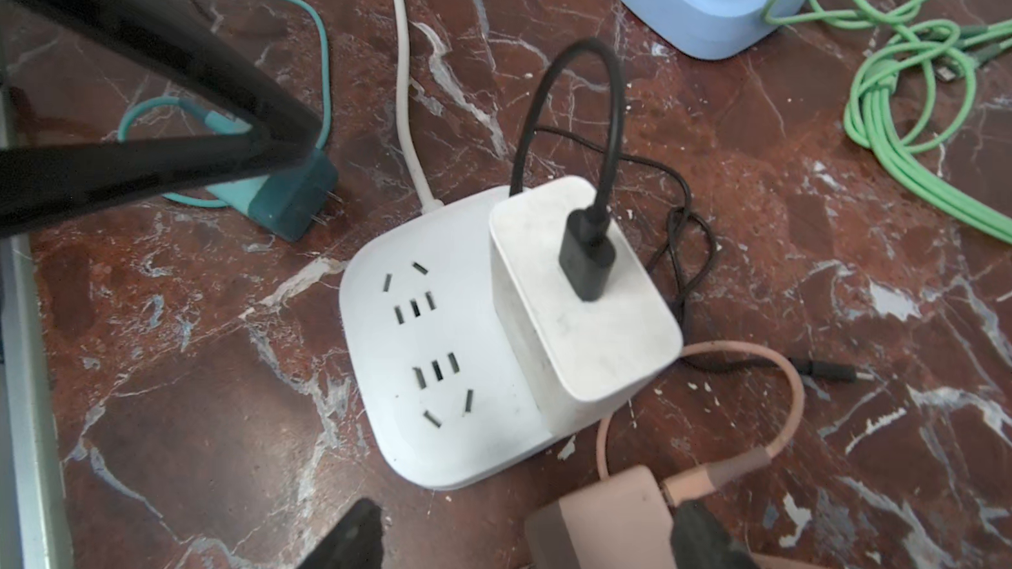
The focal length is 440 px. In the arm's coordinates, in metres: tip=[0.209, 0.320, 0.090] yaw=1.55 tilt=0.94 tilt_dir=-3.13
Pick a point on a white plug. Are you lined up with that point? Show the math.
White plug: at (582, 310)
Spot straight below the gripper: (524, 514)
Gap right in the image ≈ 0.016 m
Gap up in the image ≈ 0.042 m
Image right, in the arm's axes = (cos(yaw), sin(yaw)) = (cos(1.55), sin(1.55)) = (0.021, 1.000)
Image up, in the arm's axes = (-sin(yaw), cos(yaw)) = (-1.000, 0.021)
Move = gap right × image right + gap up × image up = 0.016 × (0.021, 1.000) + 0.042 × (-1.000, 0.021) = (-0.042, 0.017) m
Target = tip + move = (0.209, 0.320) + (-0.042, 0.017) = (0.167, 0.337) m
Distance to move = √((-0.042)² + 0.017²) = 0.045 m
Lined up (within 0.02 m)? 0.045 ≥ 0.02, so no
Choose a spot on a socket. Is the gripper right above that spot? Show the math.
Socket: at (448, 350)
Spot straight below the gripper: (524, 514)
Gap right in the image ≈ -0.027 m
Gap up in the image ≈ 0.050 m
Image right, in the arm's axes = (cos(yaw), sin(yaw)) = (cos(1.55), sin(1.55)) = (0.021, 1.000)
Image up, in the arm's axes = (-sin(yaw), cos(yaw)) = (-1.000, 0.021)
Move = gap right × image right + gap up × image up = -0.027 × (0.021, 1.000) + 0.050 × (-1.000, 0.021) = (-0.051, -0.026) m
Target = tip + move = (0.209, 0.320) + (-0.051, -0.026) = (0.158, 0.294) m
Distance to move = √((-0.051)² + (-0.026)²) = 0.057 m
Lined up (within 0.02 m)? 0.057 ≥ 0.02, so no
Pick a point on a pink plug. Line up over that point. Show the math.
Pink plug: at (609, 557)
Spot straight below the gripper: (524, 514)
Gap right in the image ≈ 0.027 m
Gap up in the image ≈ -0.010 m
Image right, in the arm's axes = (cos(yaw), sin(yaw)) = (cos(1.55), sin(1.55)) = (0.021, 1.000)
Image up, in the arm's axes = (-sin(yaw), cos(yaw)) = (-1.000, 0.021)
Move = gap right × image right + gap up × image up = 0.027 × (0.021, 1.000) + (-0.010) × (-1.000, 0.021) = (0.011, 0.027) m
Target = tip + move = (0.209, 0.320) + (0.011, 0.027) = (0.220, 0.347) m
Distance to move = √(0.011² + 0.027²) = 0.029 m
Already lined up (within 0.02 m)? 0.029 ≥ 0.02, so no
